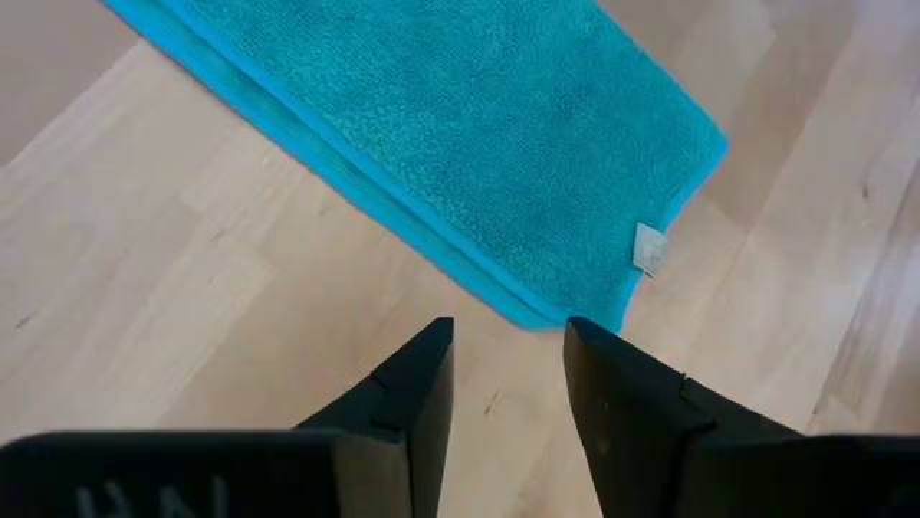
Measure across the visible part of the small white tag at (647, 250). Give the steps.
Physical size ≈ 2.4 cm
Opposite edges: (643, 273), (652, 228)
Size in pixels = √((652 − 643)² + (273 − 228)²) = 46 px
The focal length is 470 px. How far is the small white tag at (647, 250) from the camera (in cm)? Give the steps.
Depth = focal length × physical size / size in pixels = 470 × 2.4 / 46 = 24.5 cm
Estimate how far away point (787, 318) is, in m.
0.267
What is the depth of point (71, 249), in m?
0.165
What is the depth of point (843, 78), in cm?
29.7
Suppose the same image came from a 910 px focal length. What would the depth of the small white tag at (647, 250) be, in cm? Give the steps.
Depth = focal length × physical size / size in pixels = 910 × 2.4 / 46 = 47.5 cm
